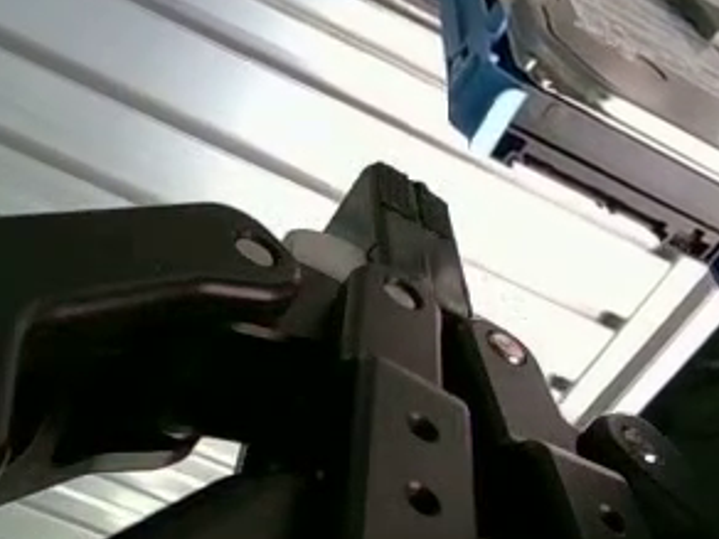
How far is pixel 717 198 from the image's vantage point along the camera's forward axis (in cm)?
21.6

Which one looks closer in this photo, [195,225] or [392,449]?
[392,449]

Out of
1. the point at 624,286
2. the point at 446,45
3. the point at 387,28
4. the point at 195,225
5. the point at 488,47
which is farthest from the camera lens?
the point at 624,286

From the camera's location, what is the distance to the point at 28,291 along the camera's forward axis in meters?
0.088

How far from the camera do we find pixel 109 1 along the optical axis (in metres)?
0.353

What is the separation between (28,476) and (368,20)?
11.27 inches

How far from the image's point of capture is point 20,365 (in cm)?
8.3

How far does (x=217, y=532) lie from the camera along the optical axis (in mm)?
80

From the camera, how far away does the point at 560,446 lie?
4.45 inches

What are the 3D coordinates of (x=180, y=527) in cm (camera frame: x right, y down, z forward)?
(-1.5, 2.1, 7.9)

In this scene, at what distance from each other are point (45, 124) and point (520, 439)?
31.6cm

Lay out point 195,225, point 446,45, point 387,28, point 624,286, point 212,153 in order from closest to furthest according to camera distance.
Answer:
point 195,225
point 446,45
point 387,28
point 212,153
point 624,286

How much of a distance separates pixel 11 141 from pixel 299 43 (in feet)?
0.405

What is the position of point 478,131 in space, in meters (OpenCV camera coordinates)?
(0.024, -0.028, 0.197)

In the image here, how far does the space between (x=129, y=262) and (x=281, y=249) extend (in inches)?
1.00

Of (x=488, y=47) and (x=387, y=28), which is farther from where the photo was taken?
(x=387, y=28)

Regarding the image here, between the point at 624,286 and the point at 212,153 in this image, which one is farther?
the point at 624,286

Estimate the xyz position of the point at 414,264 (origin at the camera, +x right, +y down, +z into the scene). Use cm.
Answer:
(0.8, -0.1, 14.2)

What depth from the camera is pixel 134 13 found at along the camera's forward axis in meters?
0.355

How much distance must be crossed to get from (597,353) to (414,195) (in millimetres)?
288

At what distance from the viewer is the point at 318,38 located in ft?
1.177

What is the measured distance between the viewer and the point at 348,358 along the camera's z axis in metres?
0.105
